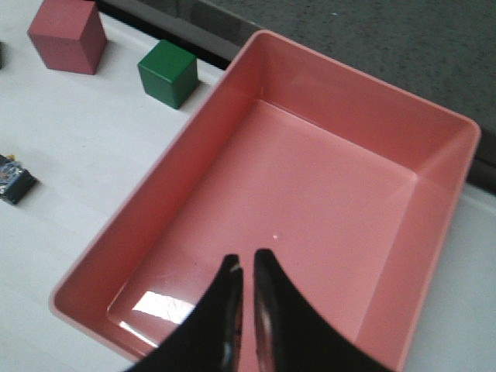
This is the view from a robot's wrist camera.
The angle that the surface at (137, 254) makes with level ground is 85°.
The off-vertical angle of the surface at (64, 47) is 0°.
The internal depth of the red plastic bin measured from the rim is 0.09 meters.
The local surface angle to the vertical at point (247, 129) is 89°.
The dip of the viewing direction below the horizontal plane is 65°.
